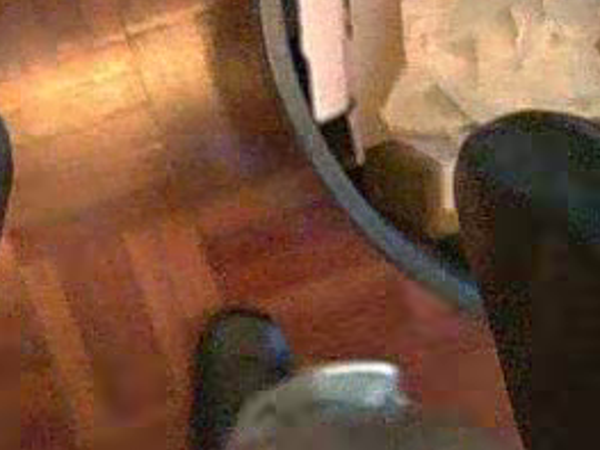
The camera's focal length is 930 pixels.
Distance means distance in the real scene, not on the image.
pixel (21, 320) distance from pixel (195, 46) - 224 mm
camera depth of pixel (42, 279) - 627 mm
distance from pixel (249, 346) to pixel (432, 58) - 237 mm
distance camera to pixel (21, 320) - 631 mm
